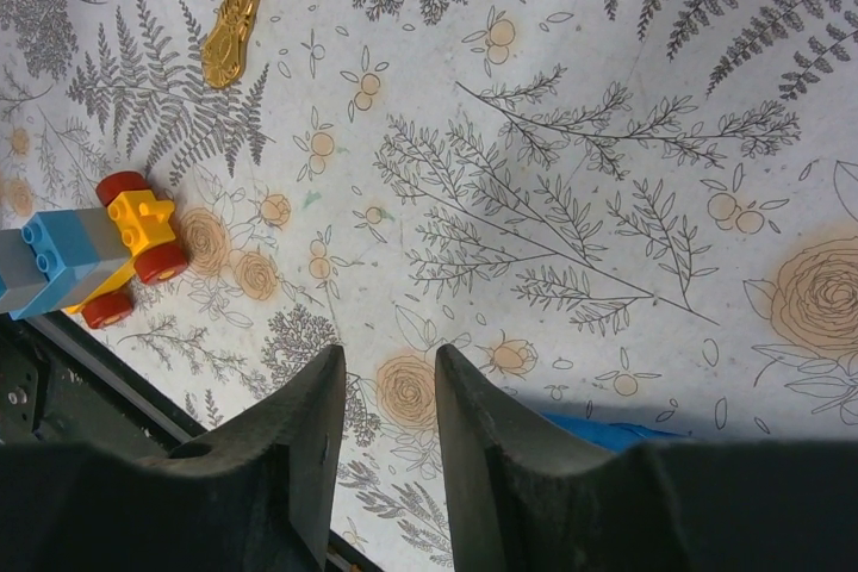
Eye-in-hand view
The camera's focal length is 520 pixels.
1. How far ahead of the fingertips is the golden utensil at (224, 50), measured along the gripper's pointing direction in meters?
about 0.179 m
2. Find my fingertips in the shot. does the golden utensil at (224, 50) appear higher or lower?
higher
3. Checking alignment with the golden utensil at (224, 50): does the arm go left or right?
left
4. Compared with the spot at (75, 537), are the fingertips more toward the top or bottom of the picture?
top
